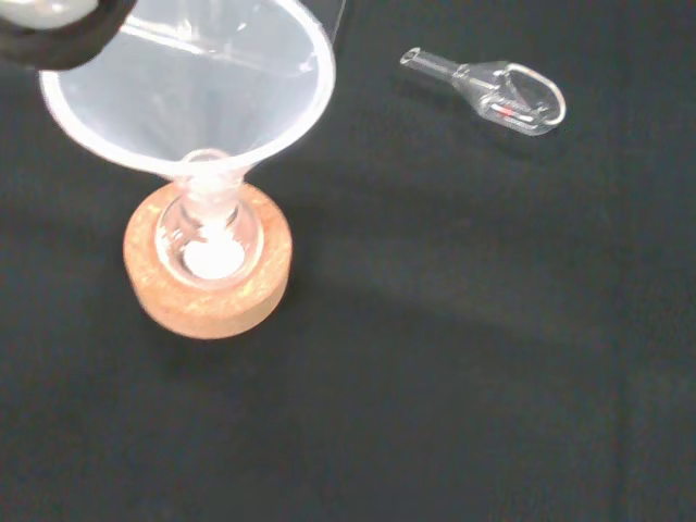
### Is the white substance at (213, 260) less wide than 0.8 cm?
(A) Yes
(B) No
(B)

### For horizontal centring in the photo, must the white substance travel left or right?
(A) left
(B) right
(B)

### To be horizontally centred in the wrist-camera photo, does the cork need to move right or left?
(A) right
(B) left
(A)

